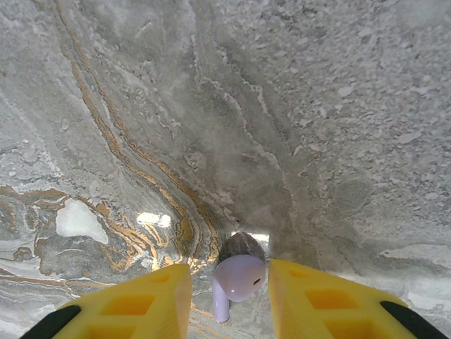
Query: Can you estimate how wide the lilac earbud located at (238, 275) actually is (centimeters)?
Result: 1.5 cm.
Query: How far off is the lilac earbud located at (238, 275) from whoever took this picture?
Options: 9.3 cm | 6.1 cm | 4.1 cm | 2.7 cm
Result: 9.3 cm
